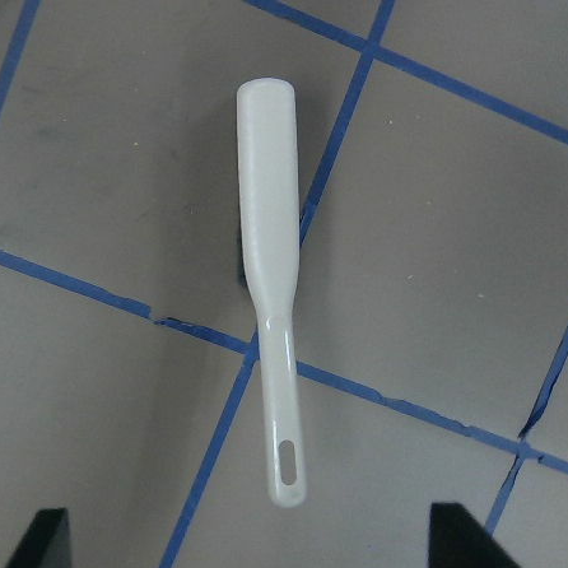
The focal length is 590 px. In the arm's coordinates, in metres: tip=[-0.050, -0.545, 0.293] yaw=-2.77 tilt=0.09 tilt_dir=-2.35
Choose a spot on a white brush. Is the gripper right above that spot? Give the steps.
White brush: at (266, 107)
Where the gripper would land: (188, 361)
Gap right in the picture ~ 0.050 m
Gap up in the picture ~ 0.174 m
Picture right, in the arm's axes = (cos(yaw), sin(yaw)) = (cos(-2.77), sin(-2.77)) = (-0.932, -0.363)
Picture up, in the arm's axes = (-sin(yaw), cos(yaw)) = (0.363, -0.932)
Move = gap right * picture right + gap up * picture up = 0.050 * (-0.932, -0.363) + 0.174 * (0.363, -0.932) = (0.017, -0.180) m
Target = tip + move = (-0.050, -0.545) + (0.017, -0.180) = (-0.033, -0.725) m
Distance to move = sqrt(0.017**2 + (-0.180)**2) = 0.181 m
Lined up (within 0.02 m)? 0.181 >= 0.02, so no
